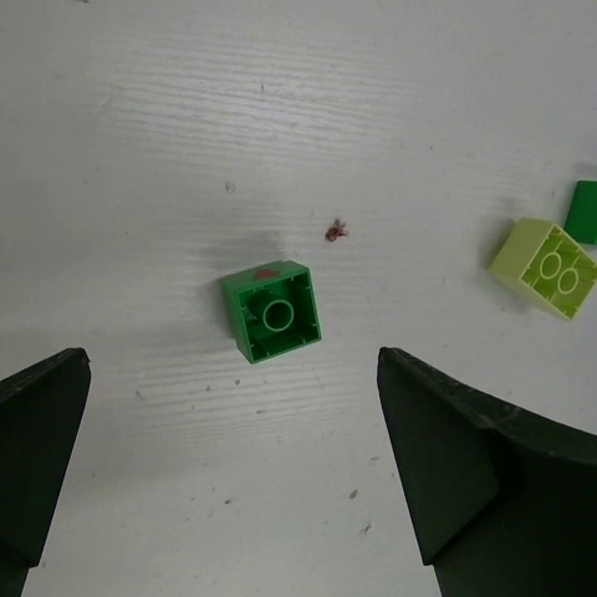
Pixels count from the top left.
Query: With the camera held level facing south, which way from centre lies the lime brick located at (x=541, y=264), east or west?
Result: west
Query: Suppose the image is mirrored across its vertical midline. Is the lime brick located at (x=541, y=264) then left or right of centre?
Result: left
